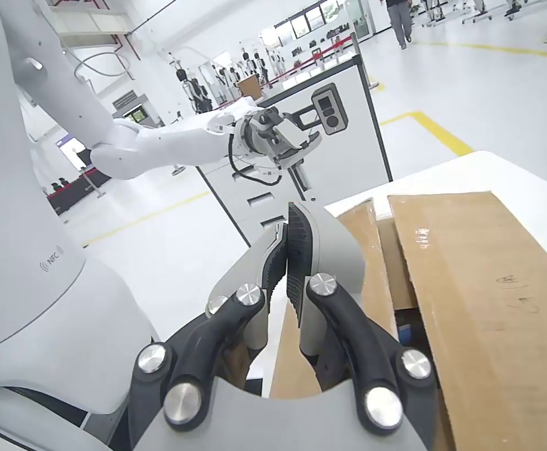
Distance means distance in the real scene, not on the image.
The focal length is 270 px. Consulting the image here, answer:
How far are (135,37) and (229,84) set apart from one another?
2.09 metres

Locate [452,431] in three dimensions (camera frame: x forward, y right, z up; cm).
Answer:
(15.9, 10.9, -12.7)

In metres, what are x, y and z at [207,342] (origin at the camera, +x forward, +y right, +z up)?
(0.074, -0.017, -0.032)

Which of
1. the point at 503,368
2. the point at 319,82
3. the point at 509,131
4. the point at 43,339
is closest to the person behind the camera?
the point at 503,368

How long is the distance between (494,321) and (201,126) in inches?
19.45

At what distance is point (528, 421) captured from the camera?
5.51 inches

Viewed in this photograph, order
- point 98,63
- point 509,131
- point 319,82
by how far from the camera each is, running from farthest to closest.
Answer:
point 98,63, point 509,131, point 319,82

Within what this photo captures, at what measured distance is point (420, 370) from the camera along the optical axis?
2.65 inches

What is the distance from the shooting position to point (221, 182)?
1.11 metres

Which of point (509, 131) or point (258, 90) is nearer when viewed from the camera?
point (258, 90)

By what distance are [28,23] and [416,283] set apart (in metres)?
0.59

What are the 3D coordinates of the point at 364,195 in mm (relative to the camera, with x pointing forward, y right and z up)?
(676, 233, 67)

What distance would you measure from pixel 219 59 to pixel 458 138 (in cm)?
506.2

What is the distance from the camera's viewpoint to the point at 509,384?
0.16 meters

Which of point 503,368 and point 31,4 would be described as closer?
point 503,368

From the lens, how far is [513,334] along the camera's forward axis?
181 mm

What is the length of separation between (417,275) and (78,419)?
0.43 metres

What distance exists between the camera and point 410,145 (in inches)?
73.45

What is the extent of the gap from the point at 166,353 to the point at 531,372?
0.719 feet

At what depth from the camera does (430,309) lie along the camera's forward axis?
0.720 feet

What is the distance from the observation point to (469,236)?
0.847ft

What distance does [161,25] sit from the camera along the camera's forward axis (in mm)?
4963

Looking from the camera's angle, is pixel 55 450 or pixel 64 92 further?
pixel 64 92
